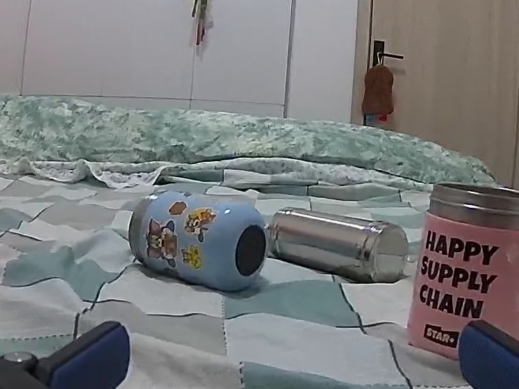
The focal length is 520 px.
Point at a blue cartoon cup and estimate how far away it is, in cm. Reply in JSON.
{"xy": [199, 239], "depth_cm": 42.1}
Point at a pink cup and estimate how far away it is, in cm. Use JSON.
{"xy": [485, 233], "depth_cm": 28.4}
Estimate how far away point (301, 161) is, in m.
1.110
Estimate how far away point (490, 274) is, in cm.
28.5
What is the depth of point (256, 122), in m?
1.218
